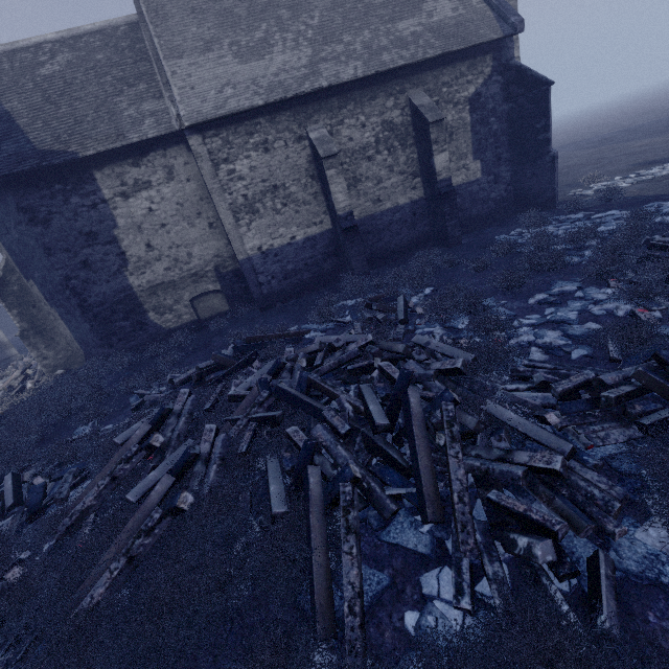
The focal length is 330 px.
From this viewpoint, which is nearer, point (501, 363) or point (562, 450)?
point (562, 450)

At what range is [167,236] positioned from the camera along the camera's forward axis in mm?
12797

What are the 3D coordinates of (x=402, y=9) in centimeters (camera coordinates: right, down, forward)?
(266, -1261, 1299)

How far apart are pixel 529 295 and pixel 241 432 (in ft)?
24.3

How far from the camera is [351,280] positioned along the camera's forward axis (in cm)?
1309

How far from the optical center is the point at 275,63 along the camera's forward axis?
12.0 meters

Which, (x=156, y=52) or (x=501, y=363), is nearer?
(x=501, y=363)

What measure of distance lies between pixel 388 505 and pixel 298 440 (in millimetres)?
1682

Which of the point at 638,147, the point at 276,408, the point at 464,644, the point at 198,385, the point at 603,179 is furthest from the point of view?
the point at 638,147

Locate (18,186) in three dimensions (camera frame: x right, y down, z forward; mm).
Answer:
(-10494, -4909, 11102)

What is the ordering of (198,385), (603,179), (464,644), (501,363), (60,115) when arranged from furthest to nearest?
(603,179), (60,115), (198,385), (501,363), (464,644)

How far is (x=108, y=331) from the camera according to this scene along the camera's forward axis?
1323cm

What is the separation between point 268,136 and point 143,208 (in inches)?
207

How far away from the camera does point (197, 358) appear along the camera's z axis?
11.4 meters

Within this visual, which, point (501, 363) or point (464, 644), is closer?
point (464, 644)

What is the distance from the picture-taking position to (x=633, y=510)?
11.2 ft

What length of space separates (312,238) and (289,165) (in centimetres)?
279

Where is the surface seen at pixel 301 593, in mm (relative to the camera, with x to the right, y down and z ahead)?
(-345, 2712, 3506)

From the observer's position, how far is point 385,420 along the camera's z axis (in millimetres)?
4965

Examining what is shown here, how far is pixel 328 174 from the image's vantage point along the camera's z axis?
39.9 ft

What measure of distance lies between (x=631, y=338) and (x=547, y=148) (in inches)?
488

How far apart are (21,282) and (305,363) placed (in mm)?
13805

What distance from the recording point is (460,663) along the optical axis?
2.64 meters
